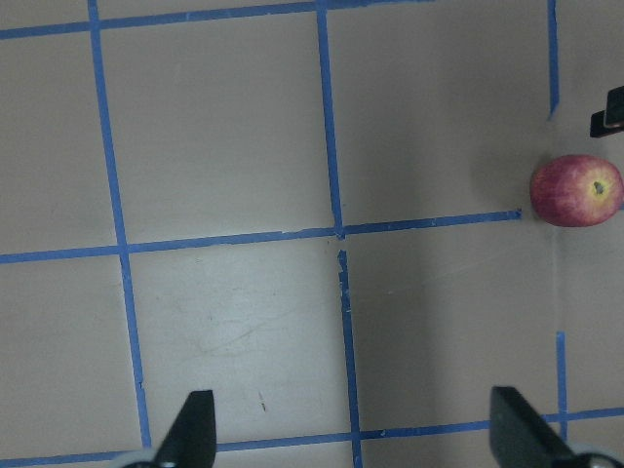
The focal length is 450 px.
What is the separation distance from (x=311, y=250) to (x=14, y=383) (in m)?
0.37

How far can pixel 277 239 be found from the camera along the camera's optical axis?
49.6cm

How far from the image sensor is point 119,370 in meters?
0.51

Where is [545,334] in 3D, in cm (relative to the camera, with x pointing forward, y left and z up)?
(50.9, -26.0, -11.2)

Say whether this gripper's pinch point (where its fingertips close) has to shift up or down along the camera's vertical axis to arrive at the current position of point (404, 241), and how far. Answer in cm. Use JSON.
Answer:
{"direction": "up", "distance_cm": 5.1}

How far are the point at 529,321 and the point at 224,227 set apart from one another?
14.00 inches

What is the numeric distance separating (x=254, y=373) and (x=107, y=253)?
0.21 metres

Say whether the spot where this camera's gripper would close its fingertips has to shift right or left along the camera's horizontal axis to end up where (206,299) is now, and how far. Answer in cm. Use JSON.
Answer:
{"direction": "left", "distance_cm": 13.3}

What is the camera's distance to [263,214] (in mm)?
493

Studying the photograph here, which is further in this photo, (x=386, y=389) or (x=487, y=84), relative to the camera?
(x=386, y=389)

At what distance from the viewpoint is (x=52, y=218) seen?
492mm

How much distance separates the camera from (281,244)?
0.50 m

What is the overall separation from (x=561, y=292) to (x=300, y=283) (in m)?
0.29

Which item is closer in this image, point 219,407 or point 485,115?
point 485,115

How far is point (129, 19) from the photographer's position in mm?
471

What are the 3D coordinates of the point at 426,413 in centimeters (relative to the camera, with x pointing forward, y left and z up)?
(51.7, -12.8, -20.4)

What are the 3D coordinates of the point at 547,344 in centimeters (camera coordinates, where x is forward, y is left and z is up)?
(51.0, -26.3, -12.3)

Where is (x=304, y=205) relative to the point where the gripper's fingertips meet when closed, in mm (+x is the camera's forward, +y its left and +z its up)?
(332, 23, 91)

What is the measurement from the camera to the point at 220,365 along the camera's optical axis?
1.673 feet

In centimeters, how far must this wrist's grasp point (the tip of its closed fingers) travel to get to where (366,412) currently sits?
38.8

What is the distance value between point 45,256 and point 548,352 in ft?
1.87

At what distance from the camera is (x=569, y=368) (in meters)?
0.51

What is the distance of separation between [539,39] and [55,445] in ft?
2.30

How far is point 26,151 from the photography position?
48.4 cm
